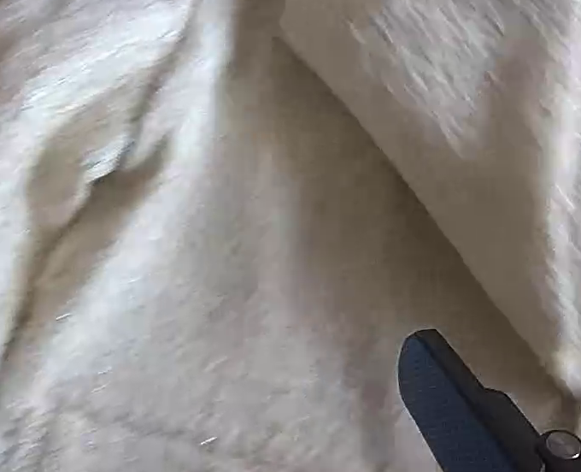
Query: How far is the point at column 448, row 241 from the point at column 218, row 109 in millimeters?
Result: Around 117 mm, point to point.
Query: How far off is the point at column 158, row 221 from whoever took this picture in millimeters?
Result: Around 211 mm.
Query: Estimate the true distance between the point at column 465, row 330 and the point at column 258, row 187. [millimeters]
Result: I get 109 mm.
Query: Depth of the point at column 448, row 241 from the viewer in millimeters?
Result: I'd say 221 mm.
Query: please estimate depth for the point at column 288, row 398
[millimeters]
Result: 214 mm from the camera.
